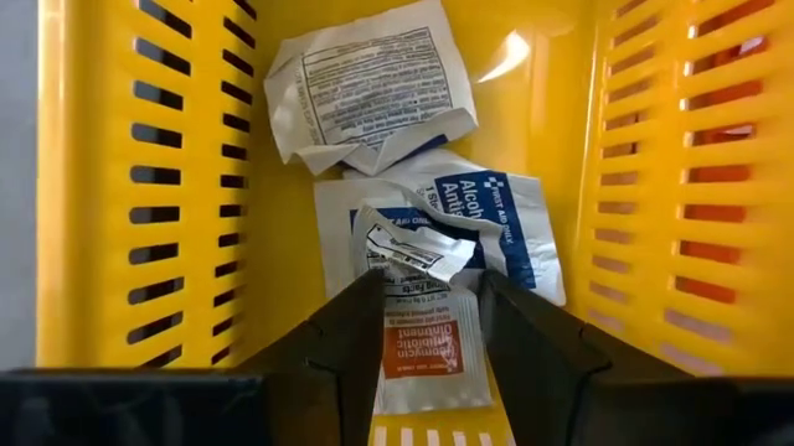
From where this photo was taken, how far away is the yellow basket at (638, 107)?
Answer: It's roughly 0.090 m from the lens.
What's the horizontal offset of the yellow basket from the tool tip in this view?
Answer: For the yellow basket: 0.044 m right.
